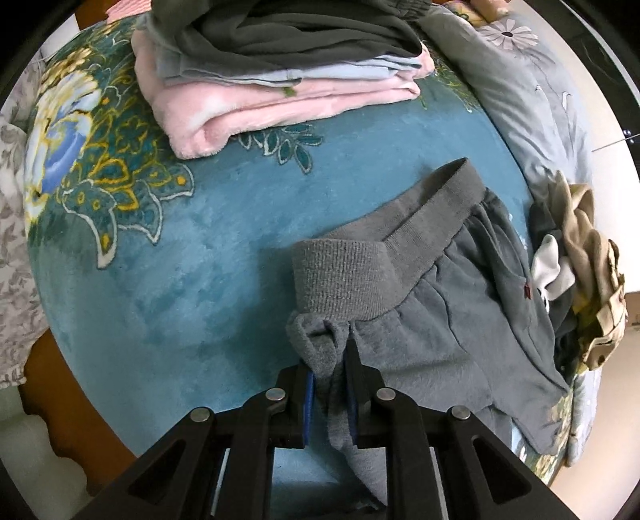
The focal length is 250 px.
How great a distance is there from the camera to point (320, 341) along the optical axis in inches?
4.69

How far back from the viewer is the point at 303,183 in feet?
0.591

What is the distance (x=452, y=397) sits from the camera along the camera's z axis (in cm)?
17.6

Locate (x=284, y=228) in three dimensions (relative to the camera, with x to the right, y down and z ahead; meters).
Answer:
(-0.027, -0.037, 0.170)

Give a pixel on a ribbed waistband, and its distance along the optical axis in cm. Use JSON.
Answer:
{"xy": [344, 276], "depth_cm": 14.3}

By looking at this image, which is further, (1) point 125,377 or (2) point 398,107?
(2) point 398,107

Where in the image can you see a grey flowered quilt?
(520, 92)

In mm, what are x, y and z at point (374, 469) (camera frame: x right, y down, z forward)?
(35, 127, 129)

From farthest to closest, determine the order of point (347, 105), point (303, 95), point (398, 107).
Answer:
point (398, 107) > point (347, 105) > point (303, 95)

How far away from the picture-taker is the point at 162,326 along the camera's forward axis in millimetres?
133

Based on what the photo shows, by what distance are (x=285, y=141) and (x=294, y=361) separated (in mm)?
173

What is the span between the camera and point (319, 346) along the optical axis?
0.115 m

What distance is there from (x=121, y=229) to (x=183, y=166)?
6.5 cm

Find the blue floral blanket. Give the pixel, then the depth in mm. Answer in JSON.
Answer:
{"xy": [192, 256], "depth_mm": 145}

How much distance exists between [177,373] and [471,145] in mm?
453

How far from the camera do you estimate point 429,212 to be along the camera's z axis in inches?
7.99

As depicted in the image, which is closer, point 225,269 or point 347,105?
point 225,269

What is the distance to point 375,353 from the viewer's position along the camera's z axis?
155 mm

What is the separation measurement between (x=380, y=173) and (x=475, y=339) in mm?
191

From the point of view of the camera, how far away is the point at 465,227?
21.0 centimetres
